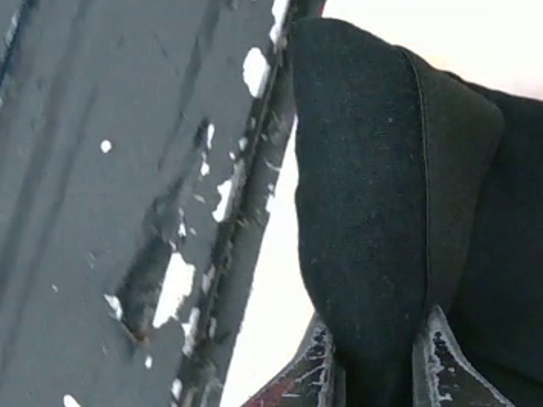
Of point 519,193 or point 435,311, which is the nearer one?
point 435,311

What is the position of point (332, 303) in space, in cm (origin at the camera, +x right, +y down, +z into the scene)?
(1.1, 1.8, 12.1)

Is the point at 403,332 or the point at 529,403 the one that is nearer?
the point at 403,332

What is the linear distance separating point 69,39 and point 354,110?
0.085 metres

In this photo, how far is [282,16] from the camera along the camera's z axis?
0.599ft

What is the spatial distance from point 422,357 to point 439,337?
0.011 meters

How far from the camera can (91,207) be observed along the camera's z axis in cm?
17.6

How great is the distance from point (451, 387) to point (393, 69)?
7.0cm

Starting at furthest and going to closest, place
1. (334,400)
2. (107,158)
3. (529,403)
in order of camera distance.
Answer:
(107,158)
(529,403)
(334,400)

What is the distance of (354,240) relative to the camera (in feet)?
0.402

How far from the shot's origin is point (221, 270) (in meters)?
0.175

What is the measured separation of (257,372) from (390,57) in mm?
86

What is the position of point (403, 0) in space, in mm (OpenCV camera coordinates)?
(37, -57, 184)

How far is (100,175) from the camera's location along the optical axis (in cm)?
17.7

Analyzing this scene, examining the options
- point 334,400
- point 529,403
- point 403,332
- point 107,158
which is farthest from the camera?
point 107,158

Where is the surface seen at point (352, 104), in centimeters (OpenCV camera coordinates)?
(1.7, -2.0, 13.3)

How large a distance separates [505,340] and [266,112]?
87 mm

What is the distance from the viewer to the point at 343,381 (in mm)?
97

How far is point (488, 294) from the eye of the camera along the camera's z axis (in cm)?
16.7

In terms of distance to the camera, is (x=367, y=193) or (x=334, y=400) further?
(x=367, y=193)

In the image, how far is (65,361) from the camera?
17.2cm

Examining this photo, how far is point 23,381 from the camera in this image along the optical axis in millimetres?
171

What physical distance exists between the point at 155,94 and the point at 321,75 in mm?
58
